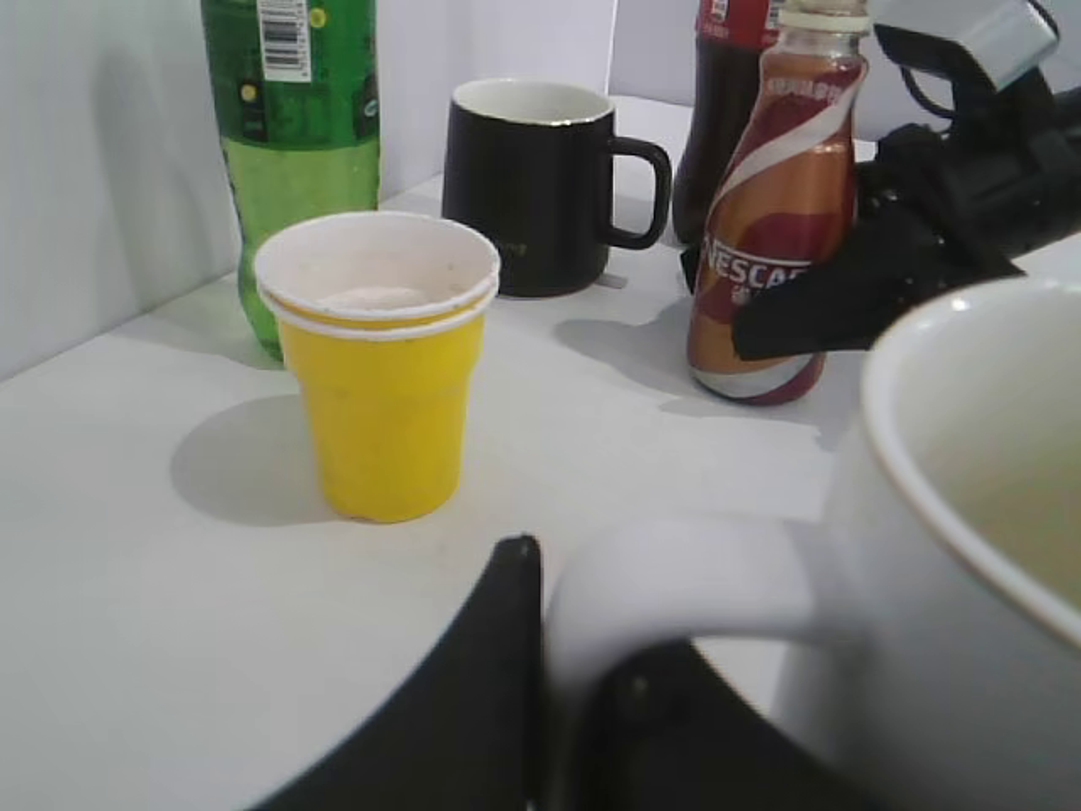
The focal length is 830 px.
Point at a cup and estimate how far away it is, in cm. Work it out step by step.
Location: (380, 296)
Opposite edges: (359, 213), (450, 496)
Size in pixels = √((450 - 359)² + (496 - 213)²) = 297 px
True size ≈ 9.9 cm
Depth = focal length · true size / size in pixels = 830 · 9.9 / 297 = 27.7 cm
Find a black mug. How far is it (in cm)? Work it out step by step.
Location: (534, 147)
Opposite edges: (445, 181), (669, 202)
Size in pixels = √((669 - 445)² + (202 - 181)²) = 225 px
True size ≈ 10.8 cm
Depth = focal length · true size / size in pixels = 830 · 10.8 / 225 = 39.8 cm
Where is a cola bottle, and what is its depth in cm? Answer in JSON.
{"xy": [733, 29], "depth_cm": 41.2}
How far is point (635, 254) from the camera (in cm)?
46.7
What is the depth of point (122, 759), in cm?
20.0
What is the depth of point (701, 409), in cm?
33.9
